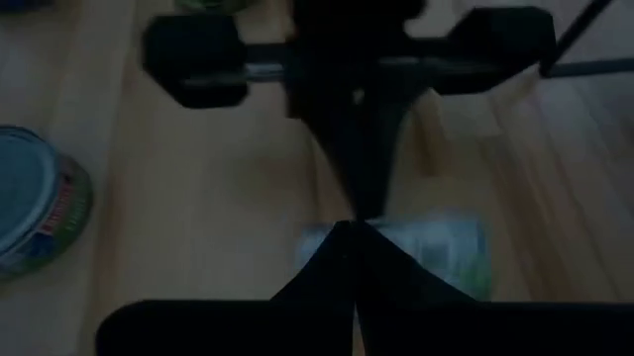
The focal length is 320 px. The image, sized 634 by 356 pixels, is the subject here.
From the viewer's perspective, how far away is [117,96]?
0.239 metres

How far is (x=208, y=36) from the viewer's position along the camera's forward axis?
0.131 meters

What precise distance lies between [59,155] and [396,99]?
0.634 feet

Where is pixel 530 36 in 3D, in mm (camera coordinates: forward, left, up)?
(143, -95, 65)

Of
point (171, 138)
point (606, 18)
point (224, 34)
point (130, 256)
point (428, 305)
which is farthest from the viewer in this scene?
point (606, 18)

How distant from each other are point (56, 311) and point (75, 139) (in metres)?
0.114

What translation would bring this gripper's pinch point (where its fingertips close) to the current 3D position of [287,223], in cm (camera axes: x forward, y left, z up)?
(8.9, 3.1, -0.8)

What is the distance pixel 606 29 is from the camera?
0.267m

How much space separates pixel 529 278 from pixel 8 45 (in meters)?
0.419

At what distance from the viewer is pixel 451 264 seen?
0.408ft

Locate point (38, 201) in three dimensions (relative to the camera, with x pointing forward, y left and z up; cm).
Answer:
(16.9, 15.1, -1.1)

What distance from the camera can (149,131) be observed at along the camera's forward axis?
0.741ft

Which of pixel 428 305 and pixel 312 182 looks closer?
pixel 428 305

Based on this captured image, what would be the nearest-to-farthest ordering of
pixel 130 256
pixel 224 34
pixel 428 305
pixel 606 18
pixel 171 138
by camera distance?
pixel 428 305
pixel 224 34
pixel 130 256
pixel 171 138
pixel 606 18

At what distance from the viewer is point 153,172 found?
0.213 meters

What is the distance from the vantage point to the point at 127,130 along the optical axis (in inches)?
8.91

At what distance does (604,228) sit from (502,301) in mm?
85

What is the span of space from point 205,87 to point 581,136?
9.88 inches

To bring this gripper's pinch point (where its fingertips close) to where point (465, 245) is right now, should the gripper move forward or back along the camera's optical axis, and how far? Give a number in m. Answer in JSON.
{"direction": "forward", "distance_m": 0.020}

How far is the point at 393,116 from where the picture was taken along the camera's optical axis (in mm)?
150

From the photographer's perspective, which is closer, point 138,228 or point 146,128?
point 138,228

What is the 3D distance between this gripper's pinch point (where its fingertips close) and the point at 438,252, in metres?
0.041

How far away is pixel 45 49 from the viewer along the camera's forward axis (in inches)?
10.17

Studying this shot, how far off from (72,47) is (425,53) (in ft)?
0.911

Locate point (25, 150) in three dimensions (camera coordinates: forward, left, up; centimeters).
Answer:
(18.1, 16.9, 1.7)

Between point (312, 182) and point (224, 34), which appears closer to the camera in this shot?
point (224, 34)

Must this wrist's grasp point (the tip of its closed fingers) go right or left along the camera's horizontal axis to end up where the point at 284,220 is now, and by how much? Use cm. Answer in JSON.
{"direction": "left", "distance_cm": 3.3}
